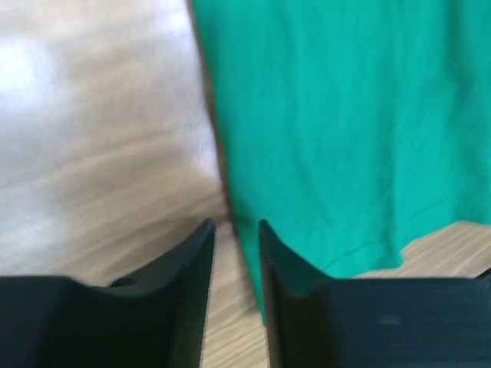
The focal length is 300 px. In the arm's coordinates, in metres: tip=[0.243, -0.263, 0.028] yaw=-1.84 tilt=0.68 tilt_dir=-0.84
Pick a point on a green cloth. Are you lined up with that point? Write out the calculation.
Green cloth: pixel (354, 103)
Spot straight below the gripper: (224, 214)
Gap right in the picture ~ 0.076 m
Gap up in the picture ~ 0.057 m
Picture right, in the arm's axes = (cos(yaw), sin(yaw)) = (cos(-1.84), sin(-1.84)) = (-0.266, -0.964)
Picture up, in the arm's axes = (-sin(yaw), cos(yaw)) = (0.964, -0.266)
Move = gap right * picture right + gap up * picture up = 0.076 * (-0.266, -0.964) + 0.057 * (0.964, -0.266) = (0.035, -0.088) m
Goal = tip + move = (0.243, -0.263) + (0.035, -0.088) = (0.278, -0.351) m
Distance to move = sqrt(0.035**2 + (-0.088)**2) = 0.095 m
Lined up (within 0.02 m)? 0.095 >= 0.02, so no
